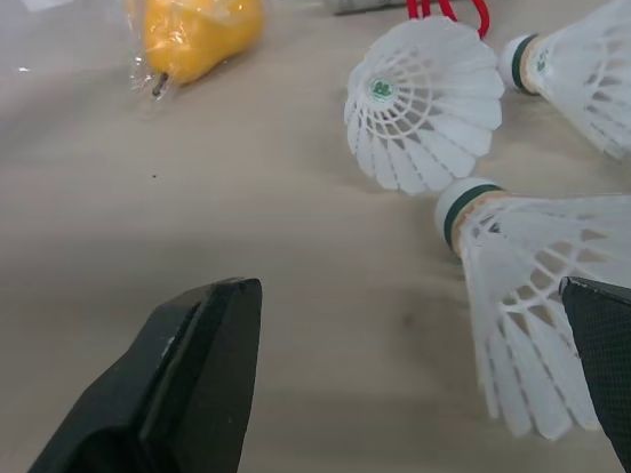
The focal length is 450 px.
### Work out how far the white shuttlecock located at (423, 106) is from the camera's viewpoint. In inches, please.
8.0

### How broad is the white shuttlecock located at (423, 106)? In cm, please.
7.0

